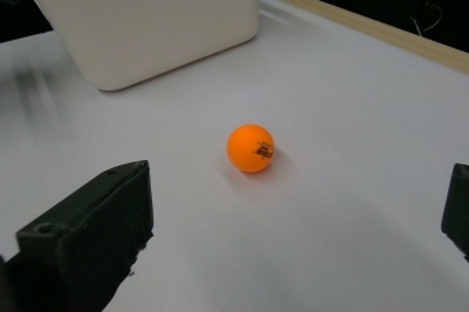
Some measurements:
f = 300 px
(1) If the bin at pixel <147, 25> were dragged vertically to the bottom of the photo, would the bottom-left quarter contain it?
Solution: Yes
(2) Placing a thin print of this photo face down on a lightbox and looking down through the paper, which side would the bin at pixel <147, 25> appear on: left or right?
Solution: Right
